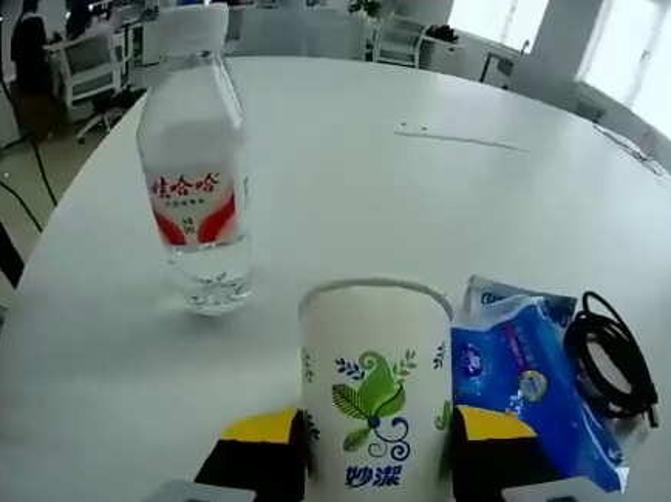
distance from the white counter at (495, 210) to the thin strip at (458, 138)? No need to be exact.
Roughly 21 centimeters
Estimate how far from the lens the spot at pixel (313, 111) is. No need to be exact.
Roughly 49 centimeters
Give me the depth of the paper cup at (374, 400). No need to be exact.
Roughly 9 centimeters
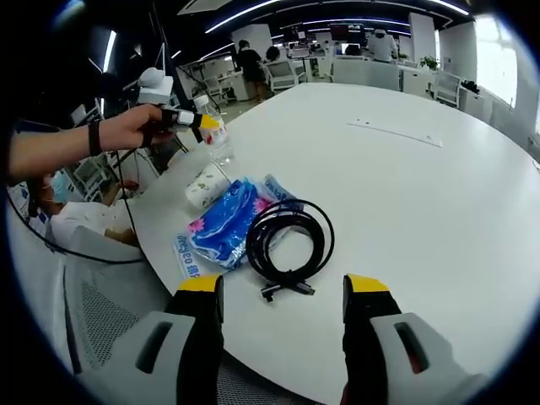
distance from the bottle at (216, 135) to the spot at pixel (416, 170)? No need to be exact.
Roughly 44 centimeters
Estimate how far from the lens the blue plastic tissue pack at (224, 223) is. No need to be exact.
Roughly 24 centimeters
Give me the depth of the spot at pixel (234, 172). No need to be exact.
Roughly 39 centimeters
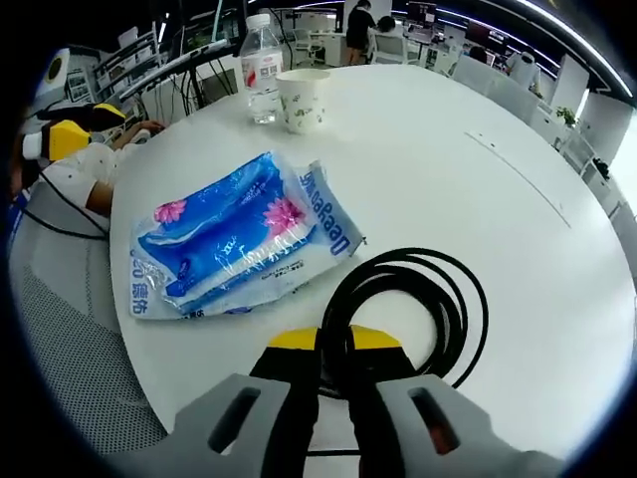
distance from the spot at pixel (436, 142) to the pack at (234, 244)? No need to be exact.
Roughly 30 centimeters
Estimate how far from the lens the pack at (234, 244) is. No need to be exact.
Roughly 14 centimeters
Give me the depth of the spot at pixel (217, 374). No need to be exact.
Roughly 11 centimeters
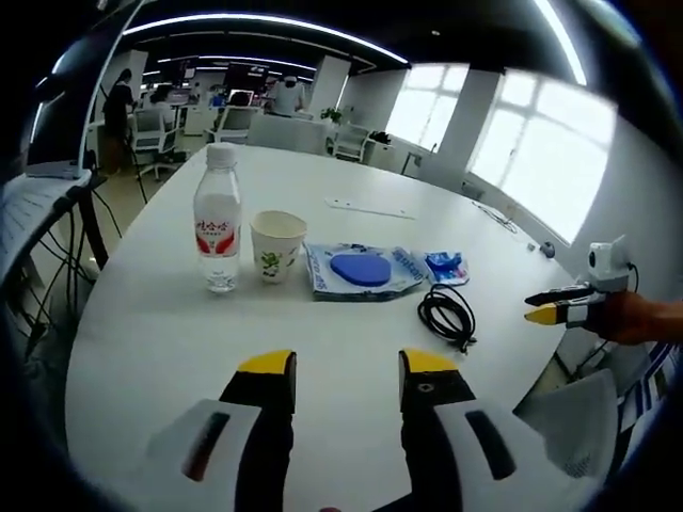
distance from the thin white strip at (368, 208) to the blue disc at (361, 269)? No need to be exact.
Roughly 31 centimeters
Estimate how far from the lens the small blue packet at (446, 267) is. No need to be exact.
Roughly 45 centimeters
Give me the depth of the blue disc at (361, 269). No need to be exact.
Roughly 36 centimeters
